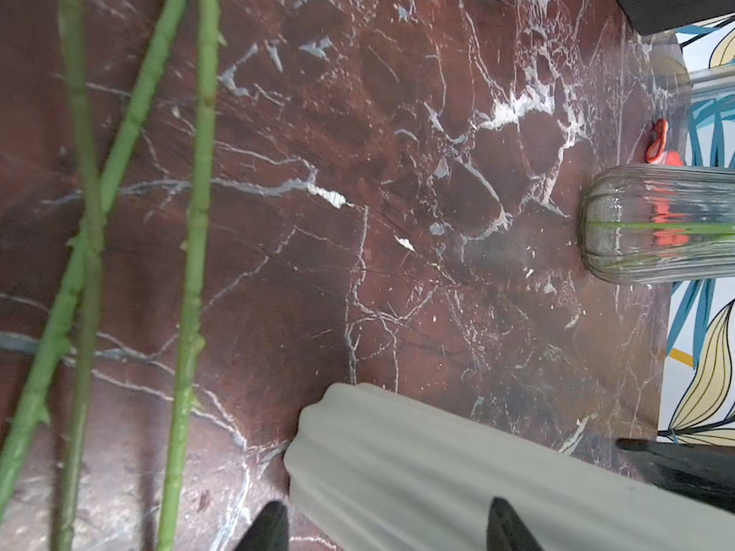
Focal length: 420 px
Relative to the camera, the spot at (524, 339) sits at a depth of 31.5 cm.
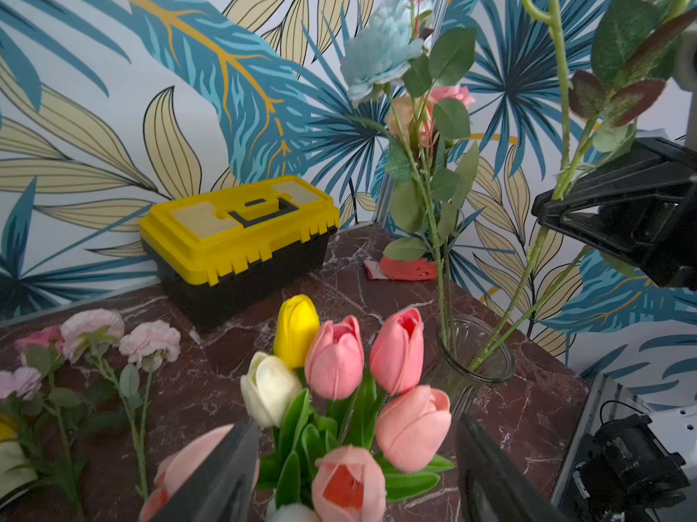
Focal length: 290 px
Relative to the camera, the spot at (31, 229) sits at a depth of 46.7 cm.
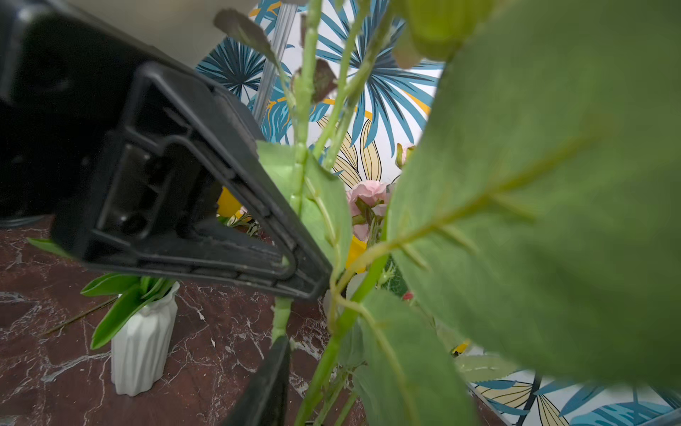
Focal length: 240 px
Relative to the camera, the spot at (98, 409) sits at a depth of 30.1 cm.
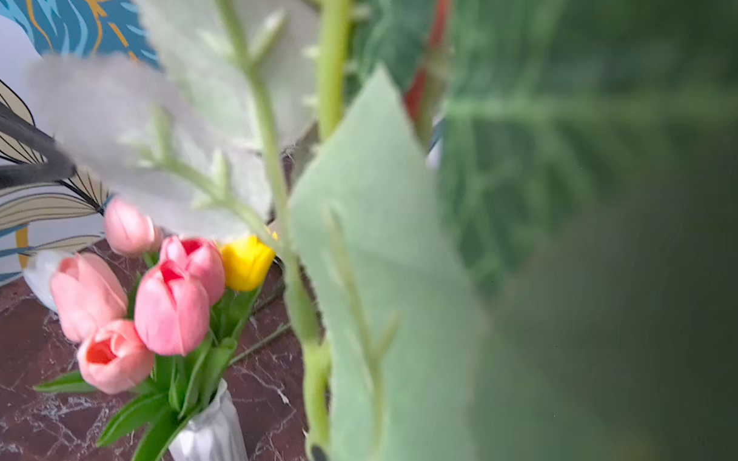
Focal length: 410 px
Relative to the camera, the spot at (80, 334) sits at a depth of 22.0 cm.
